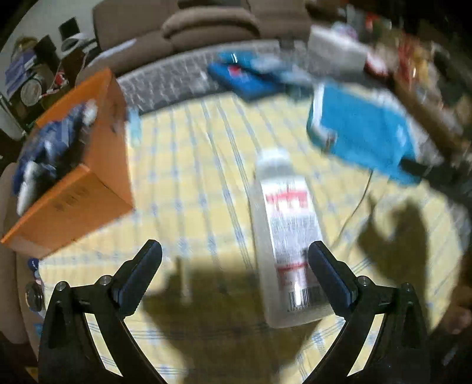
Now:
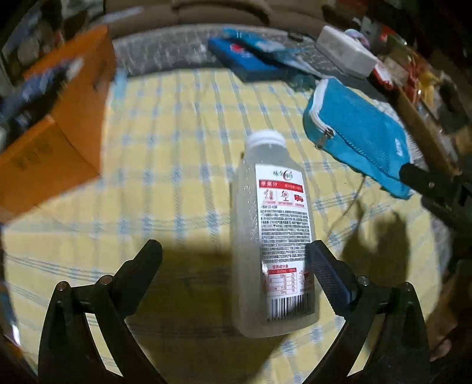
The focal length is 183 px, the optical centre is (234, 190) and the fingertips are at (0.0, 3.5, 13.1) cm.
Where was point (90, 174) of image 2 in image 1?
[124, 208]
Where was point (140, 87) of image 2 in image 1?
[153, 123]
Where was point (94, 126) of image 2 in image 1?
[121, 166]
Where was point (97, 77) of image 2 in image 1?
[112, 119]
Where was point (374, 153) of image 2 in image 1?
[376, 148]
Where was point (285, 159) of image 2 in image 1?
[289, 173]
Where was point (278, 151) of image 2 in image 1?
[282, 167]
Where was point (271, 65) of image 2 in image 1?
[269, 82]
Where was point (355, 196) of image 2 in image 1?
[364, 192]
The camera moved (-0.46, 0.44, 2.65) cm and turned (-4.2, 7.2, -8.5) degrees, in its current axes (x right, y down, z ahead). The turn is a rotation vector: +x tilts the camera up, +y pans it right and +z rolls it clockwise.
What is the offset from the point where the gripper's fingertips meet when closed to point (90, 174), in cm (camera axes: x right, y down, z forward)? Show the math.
In image 1: (124, 208)
Lens distortion: too large to triangulate
Depth ≈ 14.3 cm
Right of the camera ≈ -14.7 cm
Down from the camera ≈ -1.7 cm
From the fingertips = (right, down, depth) − fingertips = (-14.7, -1.7, 14.3) − (0.0, 3.5, 13.1) = (-14.7, -5.2, 1.2) cm
Between the fingers? no
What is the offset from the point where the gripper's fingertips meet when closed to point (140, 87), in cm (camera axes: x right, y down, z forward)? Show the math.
In image 1: (153, 123)
Lens distortion: too large to triangulate
Depth ≈ 22.0 cm
Right of the camera ≈ -14.4 cm
Down from the camera ≈ -15.9 cm
From the fingertips = (right, down, depth) − fingertips = (-14.4, -15.9, 22.0) − (0.0, 3.5, 13.1) = (-14.4, -19.4, 8.9) cm
Between the fingers? no
